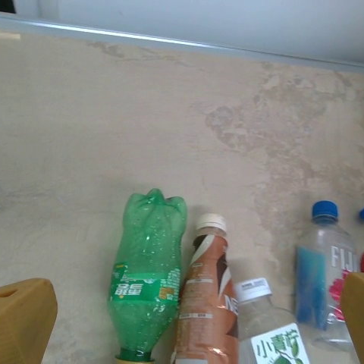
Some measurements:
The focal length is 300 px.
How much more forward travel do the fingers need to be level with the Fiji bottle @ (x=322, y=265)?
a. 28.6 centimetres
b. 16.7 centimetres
b.

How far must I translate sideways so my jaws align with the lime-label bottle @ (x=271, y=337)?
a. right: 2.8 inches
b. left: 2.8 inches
a.

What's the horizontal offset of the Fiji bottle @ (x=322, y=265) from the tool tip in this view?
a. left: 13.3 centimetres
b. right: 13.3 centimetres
b.

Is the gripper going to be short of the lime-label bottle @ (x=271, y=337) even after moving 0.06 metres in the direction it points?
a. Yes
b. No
a.

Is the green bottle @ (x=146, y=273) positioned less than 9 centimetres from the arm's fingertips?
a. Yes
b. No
b.

